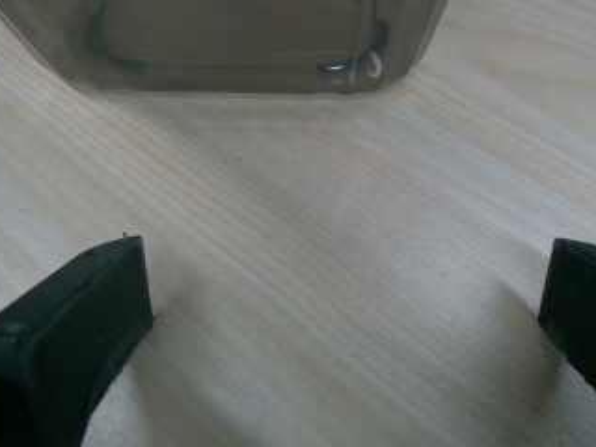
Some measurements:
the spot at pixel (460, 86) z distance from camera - 131 mm.
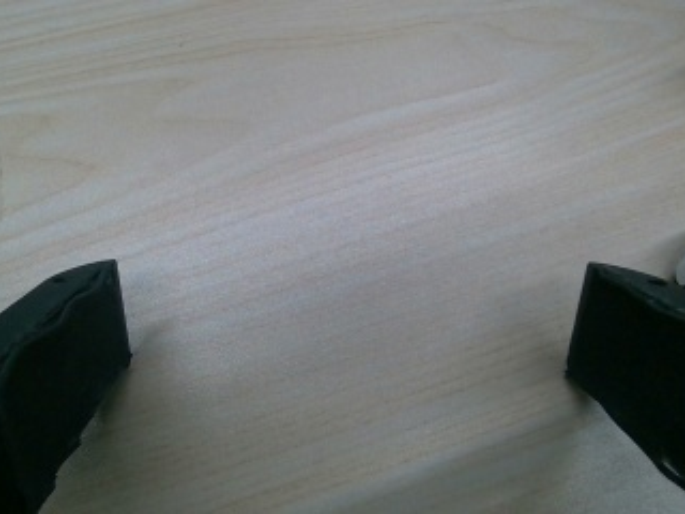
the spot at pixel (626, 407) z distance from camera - 77 mm.
